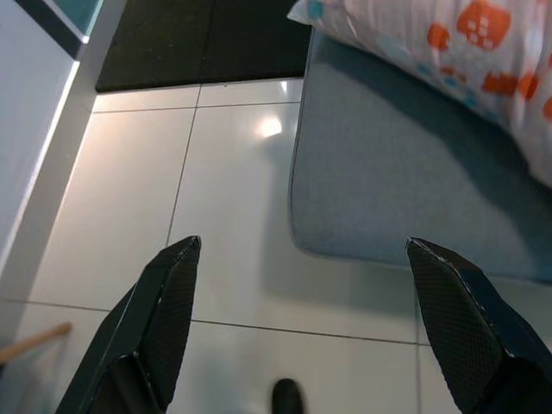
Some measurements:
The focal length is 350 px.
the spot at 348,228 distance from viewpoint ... 16.0 inches
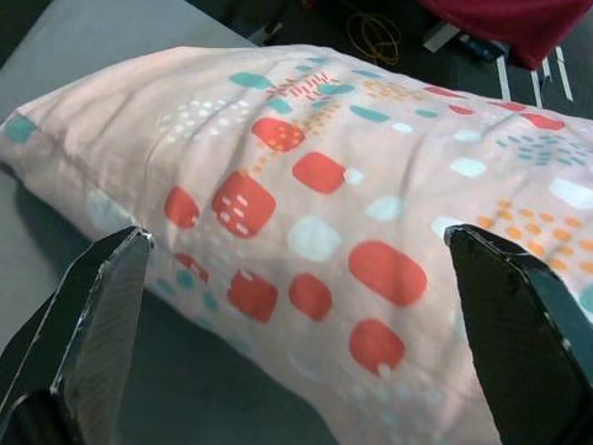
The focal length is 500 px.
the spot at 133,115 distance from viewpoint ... 13.1 inches
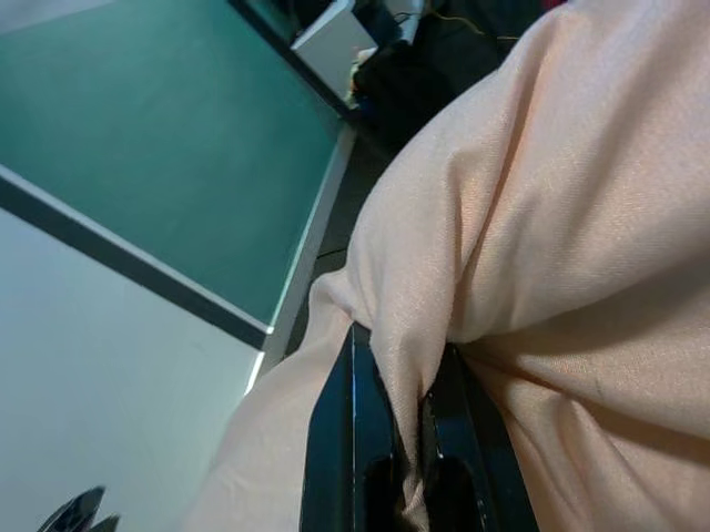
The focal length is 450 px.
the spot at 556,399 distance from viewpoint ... 3.5 inches
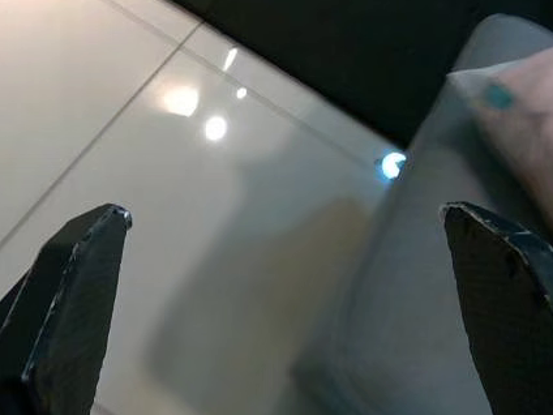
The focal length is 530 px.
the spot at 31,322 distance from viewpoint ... 2.9 inches
